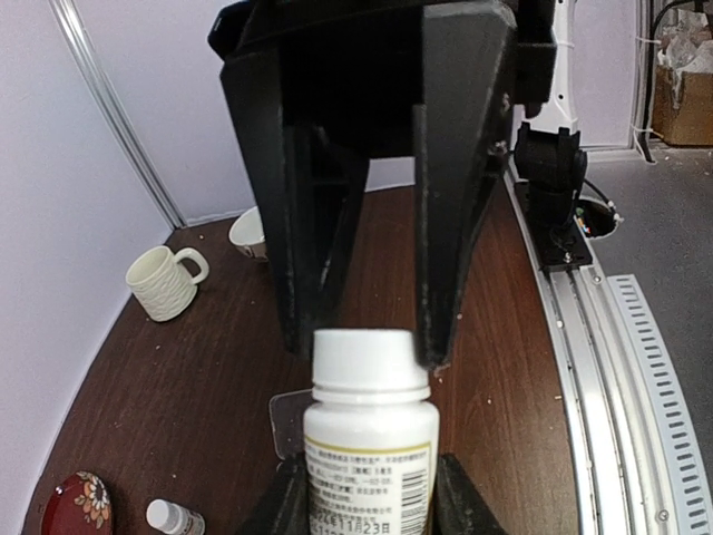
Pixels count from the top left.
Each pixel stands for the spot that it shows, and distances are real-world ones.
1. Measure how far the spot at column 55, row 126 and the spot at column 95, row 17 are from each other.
The vector from the spot at column 55, row 126 to the spot at column 95, row 17 has a length of 9.6 in.
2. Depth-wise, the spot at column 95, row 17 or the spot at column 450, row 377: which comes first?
In the comparison between the spot at column 95, row 17 and the spot at column 450, row 377, the closer to the camera is the spot at column 450, row 377.
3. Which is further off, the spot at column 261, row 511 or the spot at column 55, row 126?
Depth comparison of the spot at column 261, row 511 and the spot at column 55, row 126: the farther is the spot at column 55, row 126.
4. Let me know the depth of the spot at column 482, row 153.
The spot at column 482, row 153 appears at a camera distance of 2.8 in.
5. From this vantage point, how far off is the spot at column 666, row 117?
From the viewpoint of this photo, the spot at column 666, row 117 is 20.6 in away.
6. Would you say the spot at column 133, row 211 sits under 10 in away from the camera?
No.
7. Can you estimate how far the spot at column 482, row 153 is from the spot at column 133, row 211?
The Euclidean distance from the spot at column 133, row 211 to the spot at column 482, row 153 measures 32.8 in.
